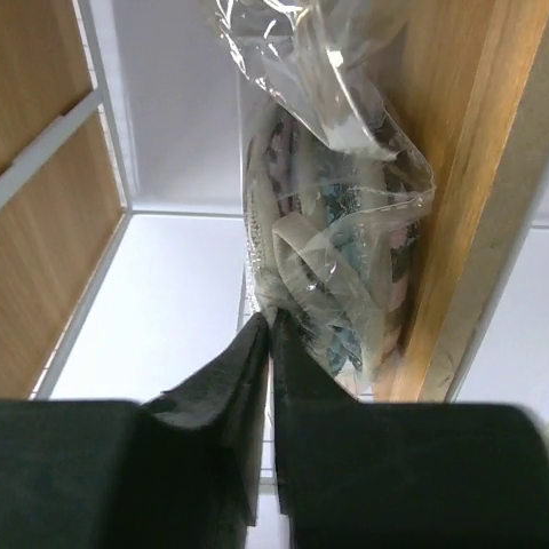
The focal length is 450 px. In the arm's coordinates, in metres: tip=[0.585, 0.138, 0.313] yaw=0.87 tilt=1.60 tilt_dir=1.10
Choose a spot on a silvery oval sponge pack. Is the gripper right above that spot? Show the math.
Silvery oval sponge pack: at (333, 275)
Going straight down, the gripper lands at: (328, 329)
Error right in the picture: about 0.013 m
Error up in the picture: about -0.017 m (measured in the arm's xy plane; from this camera angle, the point appears above the landing spot)
Picture right, in the arm's axes = (cos(yaw), sin(yaw)) = (cos(0.87), sin(0.87)) = (0.645, 0.764)
Picture up, in the arm's axes = (-sin(yaw), cos(yaw)) = (-0.764, 0.645)
Move = error right * picture right + error up * picture up = 0.013 * (0.645, 0.764) + (-0.017) * (-0.764, 0.645) = (0.021, -0.001) m
New position = tip + move = (0.585, 0.138) + (0.021, -0.001) = (0.606, 0.137) m
Length of the move = sqrt(0.021^2 + (-0.001)^2) = 0.021 m
Lined up (within 0.02 m)? 0.021 >= 0.02, so no
